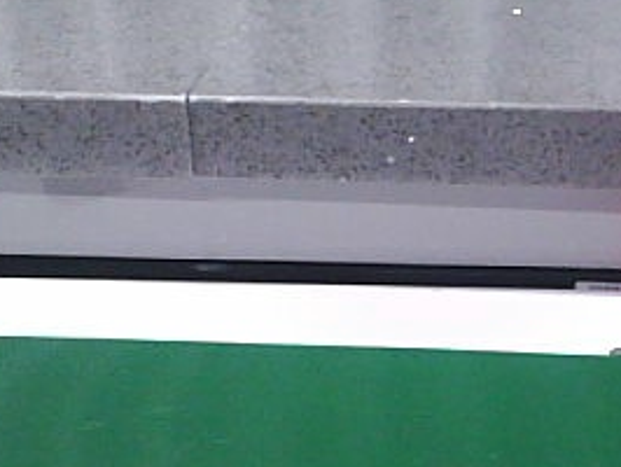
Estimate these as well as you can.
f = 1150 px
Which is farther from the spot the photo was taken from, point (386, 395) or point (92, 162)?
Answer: point (92, 162)
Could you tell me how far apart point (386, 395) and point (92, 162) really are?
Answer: roughly 24.0 cm
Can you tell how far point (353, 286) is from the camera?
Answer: roughly 55.2 cm
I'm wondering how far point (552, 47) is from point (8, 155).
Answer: roughly 26.3 cm
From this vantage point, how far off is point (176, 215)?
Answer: roughly 55.0 cm
